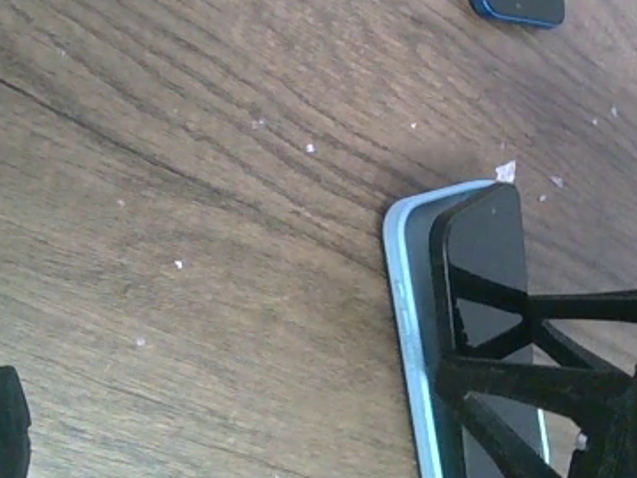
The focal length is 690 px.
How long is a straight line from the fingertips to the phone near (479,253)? 0.217 metres.
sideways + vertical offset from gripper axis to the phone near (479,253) Right: 0.067 metres, down: 0.095 metres.
